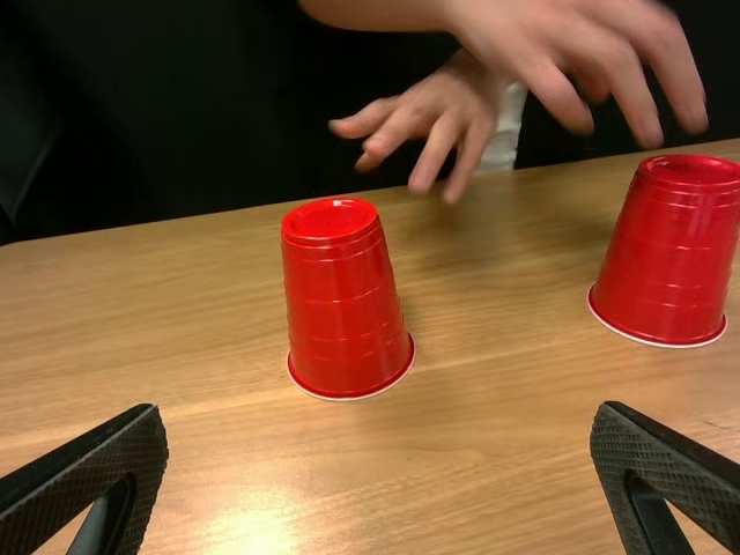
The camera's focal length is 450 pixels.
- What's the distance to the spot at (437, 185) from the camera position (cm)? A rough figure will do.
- Approximately 62 cm
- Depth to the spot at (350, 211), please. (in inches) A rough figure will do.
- Approximately 11 in
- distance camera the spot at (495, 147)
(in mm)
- Approximately 647 mm
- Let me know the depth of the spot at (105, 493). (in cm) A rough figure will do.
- Approximately 6 cm
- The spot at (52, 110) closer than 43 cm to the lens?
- No
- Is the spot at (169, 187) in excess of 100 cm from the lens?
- No
